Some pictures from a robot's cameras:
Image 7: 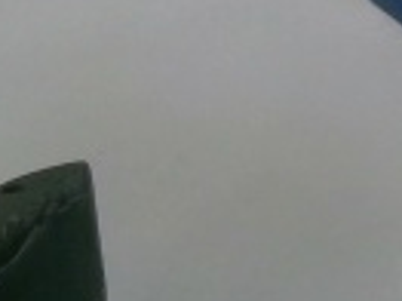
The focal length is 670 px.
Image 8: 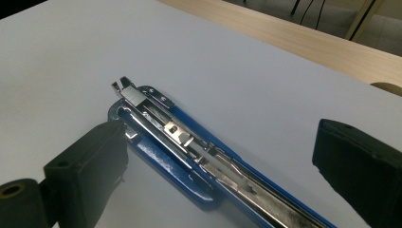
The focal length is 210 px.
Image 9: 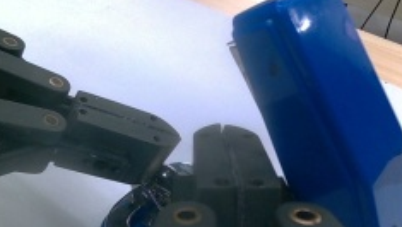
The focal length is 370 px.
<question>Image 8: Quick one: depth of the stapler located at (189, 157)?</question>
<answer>approx. 6 inches</answer>
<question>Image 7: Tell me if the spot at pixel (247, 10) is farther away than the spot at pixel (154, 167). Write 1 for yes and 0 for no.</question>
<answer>1</answer>
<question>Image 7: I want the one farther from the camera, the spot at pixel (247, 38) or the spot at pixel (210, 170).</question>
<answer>the spot at pixel (247, 38)</answer>
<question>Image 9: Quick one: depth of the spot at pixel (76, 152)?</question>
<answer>approx. 5 inches</answer>
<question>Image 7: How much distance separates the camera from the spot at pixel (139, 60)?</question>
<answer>approx. 11 inches</answer>
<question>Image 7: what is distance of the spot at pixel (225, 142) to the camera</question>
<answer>approx. 9 inches</answer>
